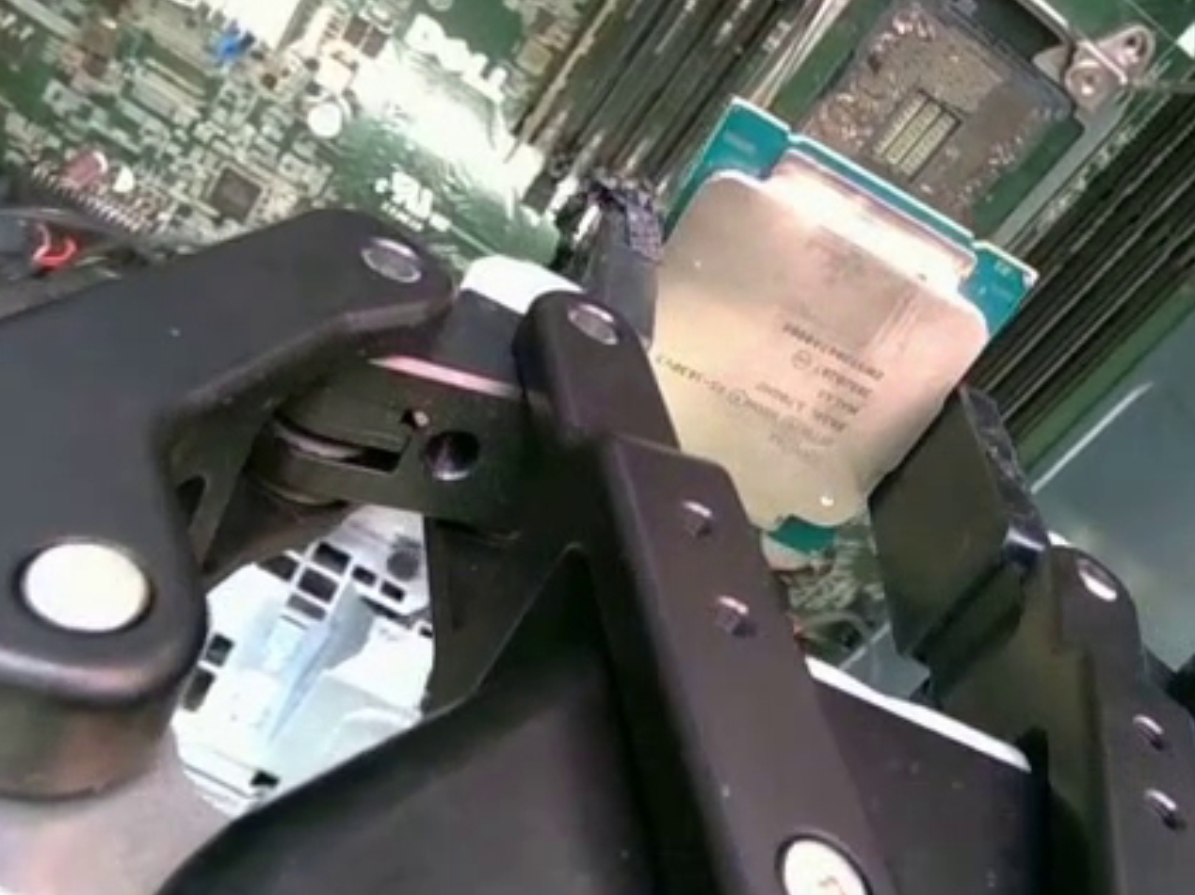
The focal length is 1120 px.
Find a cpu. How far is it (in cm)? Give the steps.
Location: (823, 368)
Edge pixels: (662, 249), (930, 422)
Apparent size = √((930 − 662)² + (422 − 249)²) = 319 px
Physical size ≈ 4.4 cm
Distance = focal length × physical size ÷ apparent size = 1120 × 4.4 ÷ 319 = 15.4 cm
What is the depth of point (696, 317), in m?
0.147
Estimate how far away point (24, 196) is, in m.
0.288
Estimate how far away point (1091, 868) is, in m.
0.079
